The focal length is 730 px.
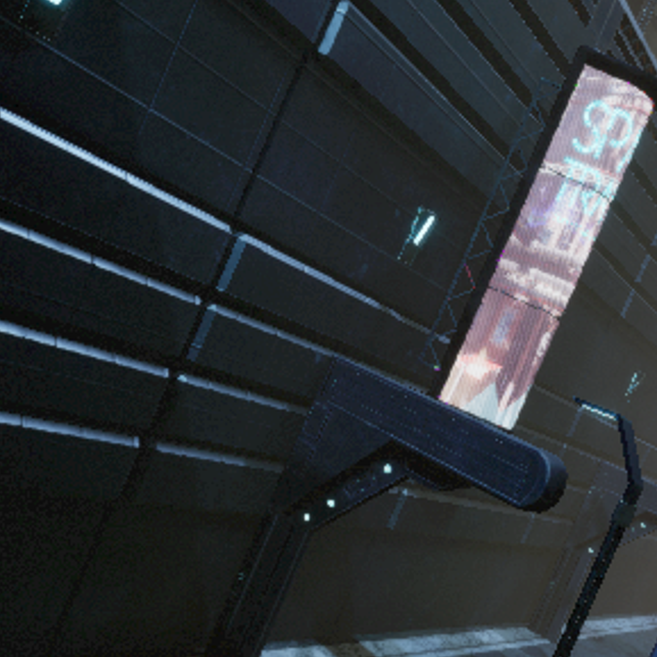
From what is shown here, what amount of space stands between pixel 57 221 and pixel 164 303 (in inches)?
65.4

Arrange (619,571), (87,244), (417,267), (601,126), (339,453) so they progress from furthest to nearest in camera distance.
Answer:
(619,571), (601,126), (417,267), (339,453), (87,244)

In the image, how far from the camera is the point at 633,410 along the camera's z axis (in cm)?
2121

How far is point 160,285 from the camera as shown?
8.30 m

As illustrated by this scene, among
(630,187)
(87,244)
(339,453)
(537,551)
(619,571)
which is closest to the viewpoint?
(87,244)

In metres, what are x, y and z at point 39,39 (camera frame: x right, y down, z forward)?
(-2.74, -2.72, 6.68)

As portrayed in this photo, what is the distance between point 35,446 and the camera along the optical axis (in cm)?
772

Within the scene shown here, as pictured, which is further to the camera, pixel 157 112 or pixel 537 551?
pixel 537 551

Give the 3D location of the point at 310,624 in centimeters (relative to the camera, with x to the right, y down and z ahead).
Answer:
(-36, 524, 1296)

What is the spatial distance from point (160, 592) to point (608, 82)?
1197cm

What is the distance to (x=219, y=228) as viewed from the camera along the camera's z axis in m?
8.59

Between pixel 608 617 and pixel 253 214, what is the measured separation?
22.6 metres

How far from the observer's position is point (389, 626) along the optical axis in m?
15.0

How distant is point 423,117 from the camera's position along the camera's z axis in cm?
1060

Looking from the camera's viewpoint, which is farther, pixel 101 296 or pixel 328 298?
pixel 328 298

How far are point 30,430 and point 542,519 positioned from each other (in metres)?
14.2

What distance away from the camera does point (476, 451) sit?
905 cm

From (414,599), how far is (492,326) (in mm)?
5996

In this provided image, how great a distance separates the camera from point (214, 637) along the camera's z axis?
1065 cm

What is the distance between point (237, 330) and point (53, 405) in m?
2.53

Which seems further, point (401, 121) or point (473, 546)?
point (473, 546)

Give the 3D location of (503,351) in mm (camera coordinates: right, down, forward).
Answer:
(3467, 455, 14852)

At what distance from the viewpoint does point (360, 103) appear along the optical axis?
9.91 metres
